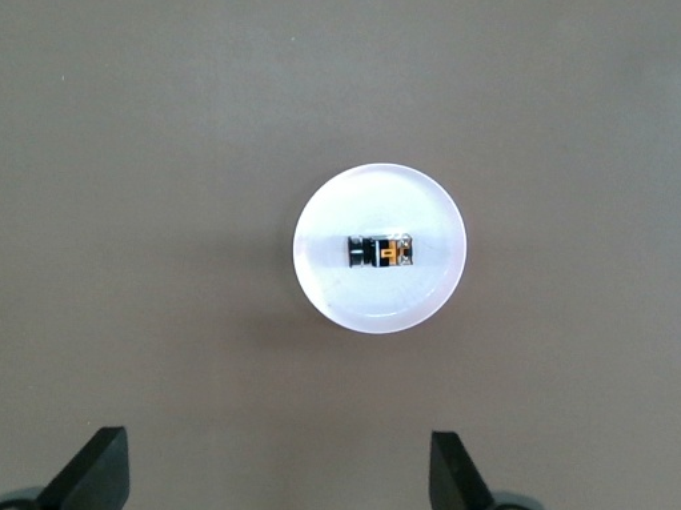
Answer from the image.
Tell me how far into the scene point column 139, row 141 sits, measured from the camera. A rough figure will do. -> Approximately 53 centimeters.
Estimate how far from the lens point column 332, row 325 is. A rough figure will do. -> Approximately 59 centimeters.
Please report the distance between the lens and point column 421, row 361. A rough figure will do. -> Approximately 60 centimeters.
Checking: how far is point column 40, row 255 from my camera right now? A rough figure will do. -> Approximately 55 centimeters.
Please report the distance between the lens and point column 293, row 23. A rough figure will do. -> Approximately 52 centimeters.
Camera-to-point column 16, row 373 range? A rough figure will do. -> Approximately 57 centimeters.
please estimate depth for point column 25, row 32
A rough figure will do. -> Approximately 51 centimeters.
